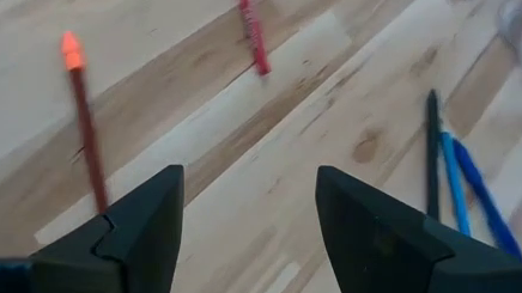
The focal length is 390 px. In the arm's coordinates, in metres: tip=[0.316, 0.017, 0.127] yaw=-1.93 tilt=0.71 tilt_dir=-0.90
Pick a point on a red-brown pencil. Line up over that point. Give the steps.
Red-brown pencil: at (82, 115)
Where the gripper would land: (144, 202)
Gap right in the image ≈ -0.041 m
Gap up in the image ≈ 0.050 m
Image right, in the arm's axes = (cos(yaw), sin(yaw)) = (cos(-1.93), sin(-1.93)) = (-0.352, -0.936)
Image up, in the arm's axes = (-sin(yaw), cos(yaw)) = (0.936, -0.352)
Move = gap right × image right + gap up × image up = -0.041 × (-0.352, -0.936) + 0.050 × (0.936, -0.352) = (0.061, 0.021) m
Goal = tip + move = (0.316, 0.017) + (0.061, 0.021) = (0.377, 0.038) m
Length of the move = √(0.061² + 0.021²) = 0.065 m
Lined up already (within 0.02 m)? 0.065 ≥ 0.02, so no
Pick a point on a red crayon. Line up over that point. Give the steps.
Red crayon: at (252, 19)
Where the gripper would land: (144, 202)
Gap right in the image ≈ 0.072 m
Gap up in the image ≈ 0.135 m
Image right, in the arm's axes = (cos(yaw), sin(yaw)) = (cos(-1.93), sin(-1.93)) = (-0.352, -0.936)
Image up, in the arm's axes = (-sin(yaw), cos(yaw)) = (0.936, -0.352)
Move = gap right × image right + gap up × image up = 0.072 × (-0.352, -0.936) + 0.135 × (0.936, -0.352) = (0.101, -0.115) m
Goal = tip + move = (0.316, 0.017) + (0.101, -0.115) = (0.417, -0.098) m
Length of the move = √(0.101² + (-0.115)²) = 0.153 m
Lined up already (within 0.02 m)? 0.153 ≥ 0.02, so no
